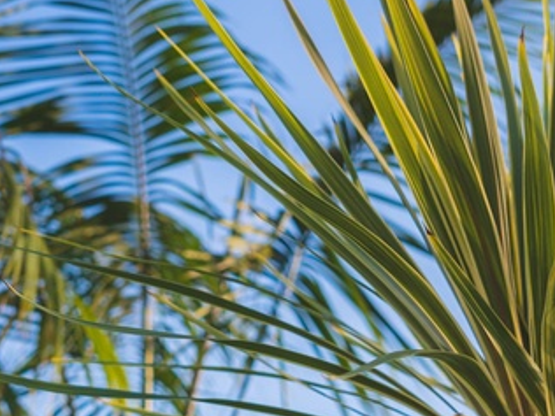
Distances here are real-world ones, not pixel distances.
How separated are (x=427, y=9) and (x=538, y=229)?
8.24ft

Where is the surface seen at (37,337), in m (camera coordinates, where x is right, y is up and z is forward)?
(-0.87, -0.47, 4.11)

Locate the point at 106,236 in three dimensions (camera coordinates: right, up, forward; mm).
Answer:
(-637, -104, 4258)

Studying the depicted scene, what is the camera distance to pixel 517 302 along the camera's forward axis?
5.71 feet

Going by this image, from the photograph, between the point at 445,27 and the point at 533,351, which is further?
the point at 445,27

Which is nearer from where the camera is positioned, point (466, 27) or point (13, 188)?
point (466, 27)

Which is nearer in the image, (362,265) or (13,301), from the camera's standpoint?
(362,265)

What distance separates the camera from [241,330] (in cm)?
414

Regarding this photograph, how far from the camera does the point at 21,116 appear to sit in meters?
4.03

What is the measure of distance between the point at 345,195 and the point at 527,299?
319 mm

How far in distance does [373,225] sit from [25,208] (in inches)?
89.1

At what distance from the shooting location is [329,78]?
6.44 ft

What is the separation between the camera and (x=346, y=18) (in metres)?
1.85

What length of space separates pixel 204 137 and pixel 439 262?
1.57 feet

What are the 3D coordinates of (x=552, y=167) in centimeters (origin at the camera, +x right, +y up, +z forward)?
(43, 6, 185)

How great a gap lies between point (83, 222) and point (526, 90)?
8.91ft

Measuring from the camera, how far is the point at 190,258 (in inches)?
166

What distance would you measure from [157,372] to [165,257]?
0.52 m

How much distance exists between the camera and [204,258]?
14.1ft

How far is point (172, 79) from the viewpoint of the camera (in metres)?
4.16

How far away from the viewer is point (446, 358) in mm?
1564
